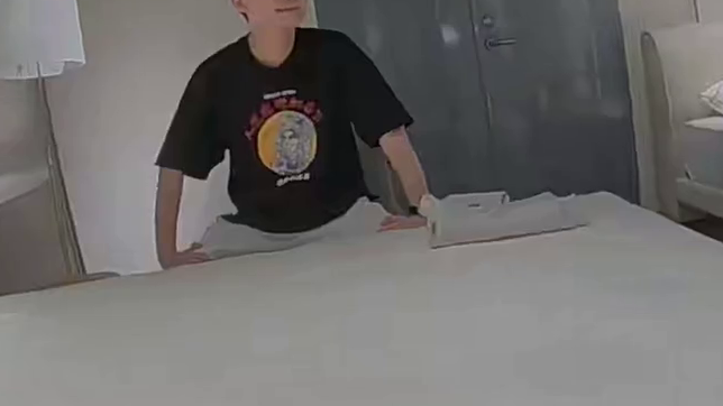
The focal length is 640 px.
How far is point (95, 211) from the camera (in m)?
2.90
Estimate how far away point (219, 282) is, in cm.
121.9
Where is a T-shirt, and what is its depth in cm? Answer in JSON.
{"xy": [289, 118], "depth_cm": 156.6}
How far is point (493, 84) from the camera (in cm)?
291.9
